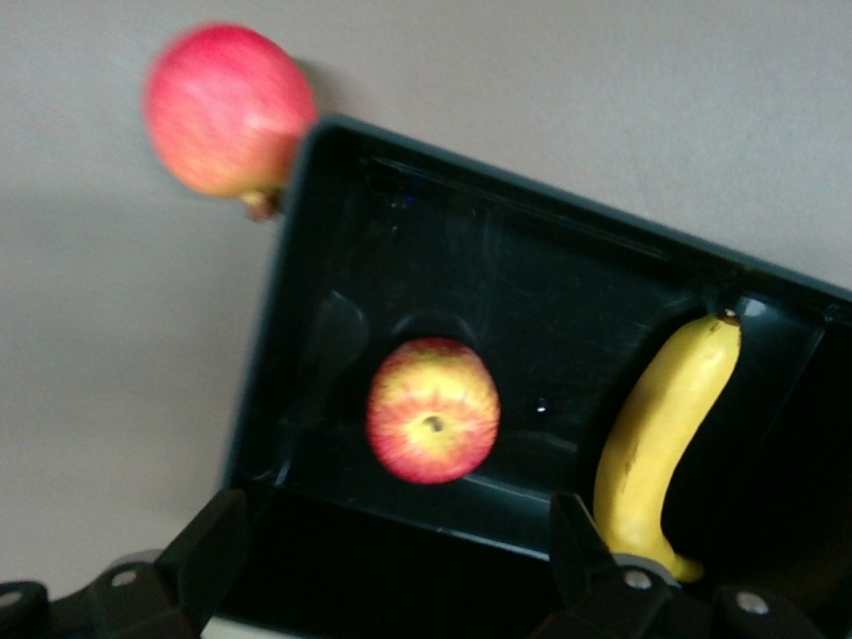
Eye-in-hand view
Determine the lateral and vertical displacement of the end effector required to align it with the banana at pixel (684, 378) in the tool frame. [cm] Move 15.2 cm right and 2.2 cm up.
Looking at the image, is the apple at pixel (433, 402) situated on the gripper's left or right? Right, that's it.
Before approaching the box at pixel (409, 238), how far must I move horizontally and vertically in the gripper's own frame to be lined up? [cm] Go 0.2 cm left and 10.0 cm up.
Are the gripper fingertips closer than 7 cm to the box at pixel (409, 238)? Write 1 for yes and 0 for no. 0
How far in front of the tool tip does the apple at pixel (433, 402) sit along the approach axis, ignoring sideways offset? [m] The apple at pixel (433, 402): 0.091 m.
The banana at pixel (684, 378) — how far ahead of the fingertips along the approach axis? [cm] 12.4 cm more.
